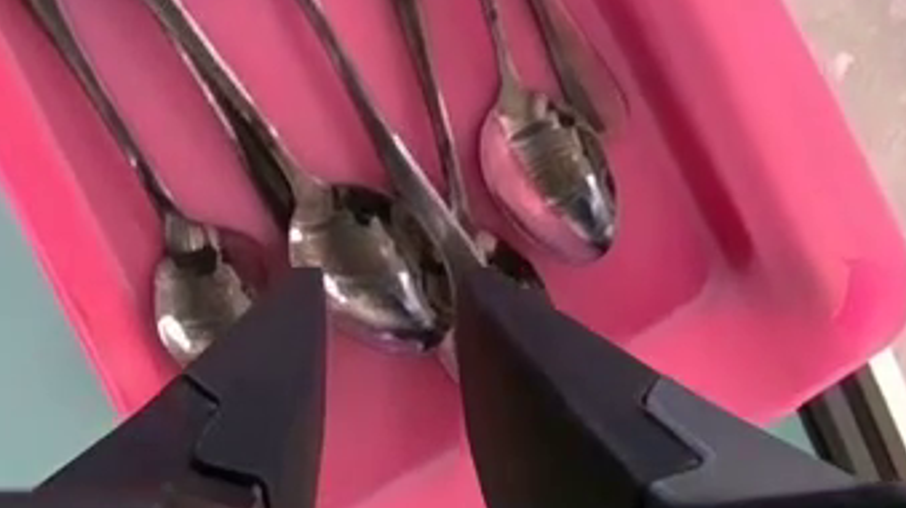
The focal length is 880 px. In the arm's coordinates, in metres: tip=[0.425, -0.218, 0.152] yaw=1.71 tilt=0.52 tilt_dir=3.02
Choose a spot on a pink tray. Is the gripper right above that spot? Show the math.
Pink tray: pixel (749, 290)
Going straight down, the gripper lands at: (298, 310)
Gap right in the picture ≈ 0.132 m
Gap up in the picture ≈ 0.006 m
Picture right, in the arm's axes = (cos(yaw), sin(yaw)) = (cos(1.71), sin(1.71)) = (-0.139, 0.990)
Picture up, in the arm's axes = (-sin(yaw), cos(yaw)) = (-0.990, -0.139)
Move = gap right × picture right + gap up × picture up = 0.132 × (-0.139, 0.990) + 0.006 × (-0.990, -0.139) = (-0.024, 0.130) m
Target = tip + move = (0.425, -0.218) + (-0.024, 0.130) = (0.401, -0.088) m
Distance to move = √((-0.024)² + 0.130²) = 0.132 m
Lined up (within 0.02 m)? 0.132 ≥ 0.02, so no
